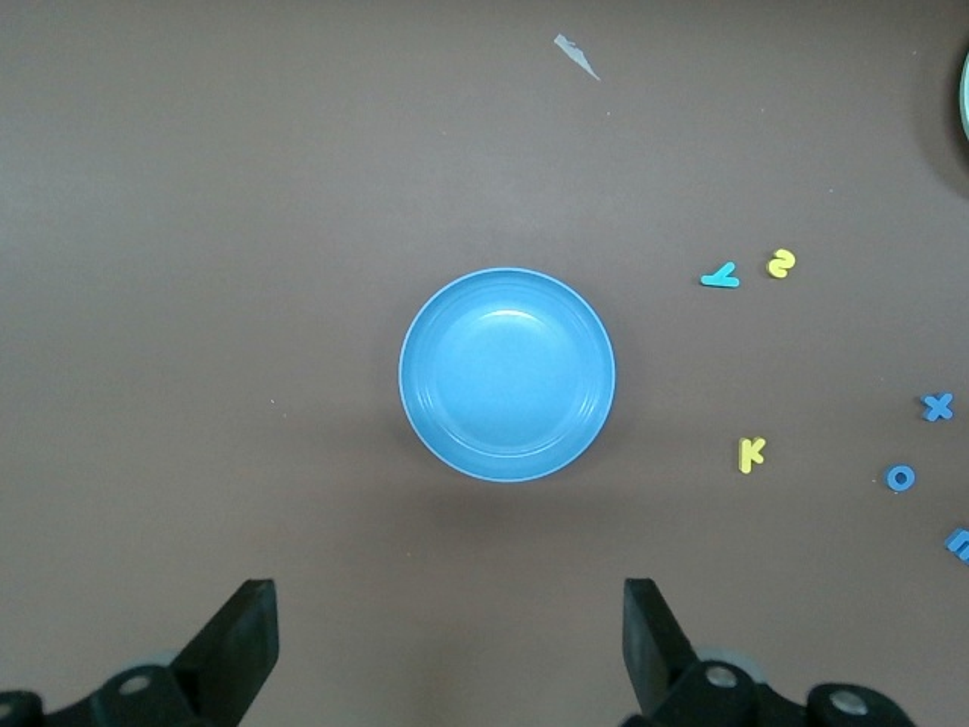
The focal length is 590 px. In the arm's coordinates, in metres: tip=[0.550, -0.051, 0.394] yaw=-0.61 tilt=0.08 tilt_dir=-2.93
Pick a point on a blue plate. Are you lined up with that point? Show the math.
Blue plate: pixel (506, 376)
Where the gripper would land: (502, 373)
Gap right in the image: about 0.003 m
Gap up in the image: about -0.003 m
Image right, in the arm's axes = (cos(yaw), sin(yaw)) = (cos(-0.61), sin(-0.61)) = (0.820, -0.573)
Image up, in the arm's axes = (-sin(yaw), cos(yaw)) = (0.573, 0.820)
Move = gap right * image right + gap up * image up = 0.003 * (0.820, -0.573) + (-0.003) * (0.573, 0.820) = (0.001, -0.004) m
New position = tip + move = (0.550, -0.051) + (0.001, -0.004) = (0.551, -0.055) m
Distance to move = sqrt(0.001^2 + (-0.004)^2) = 0.004 m
Lined up (within 0.02 m)? 0.004 < 0.02, so yes
